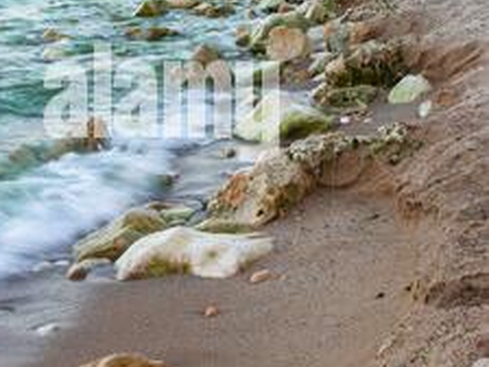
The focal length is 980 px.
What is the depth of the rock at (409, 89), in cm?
605.9
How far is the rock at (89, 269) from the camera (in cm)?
428.5
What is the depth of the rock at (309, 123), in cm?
587.1
